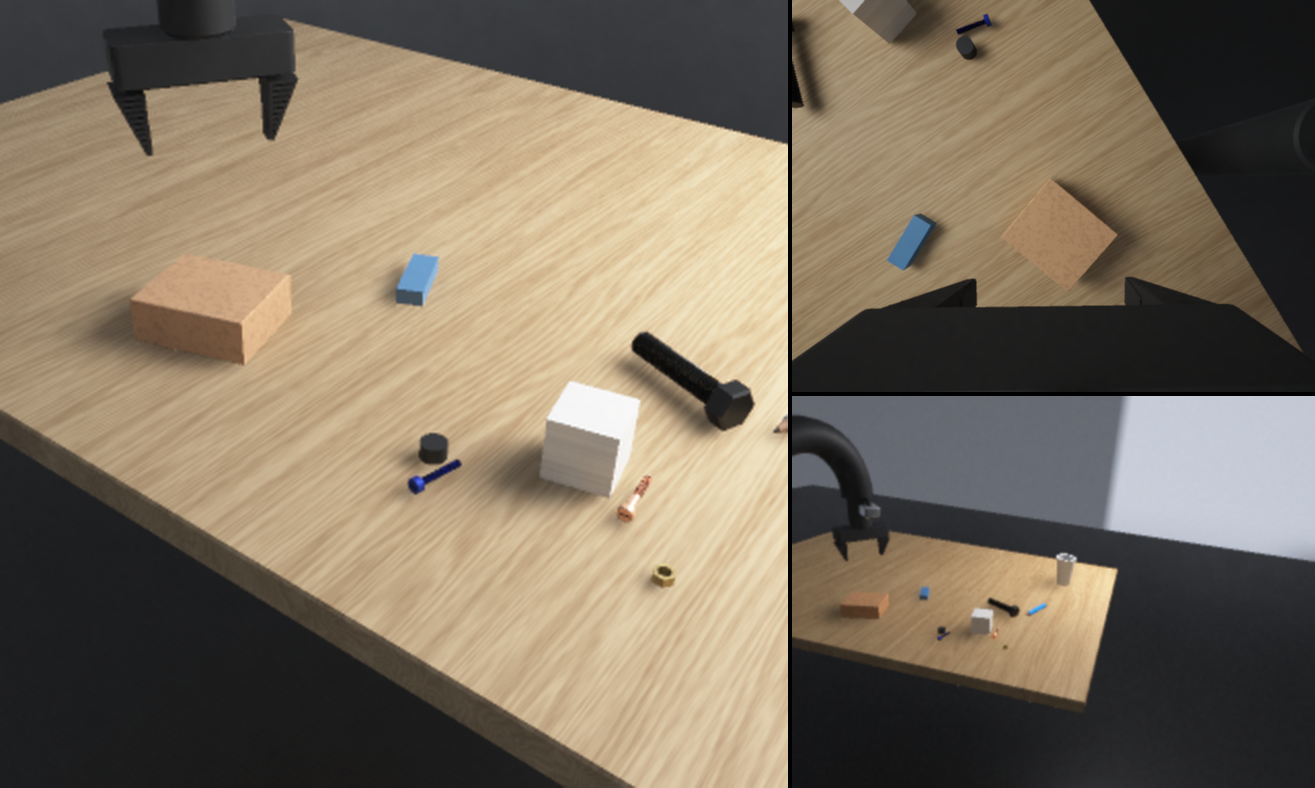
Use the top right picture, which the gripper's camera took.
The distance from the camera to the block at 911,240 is 10in.
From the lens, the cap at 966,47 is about 10in away.
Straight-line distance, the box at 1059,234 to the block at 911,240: 7in.
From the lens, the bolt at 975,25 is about 10in away.
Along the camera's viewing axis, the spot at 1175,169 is 11in out.
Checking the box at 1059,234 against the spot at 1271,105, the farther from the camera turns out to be the spot at 1271,105.
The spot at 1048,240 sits 10in from the camera.
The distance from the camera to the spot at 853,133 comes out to 11in.
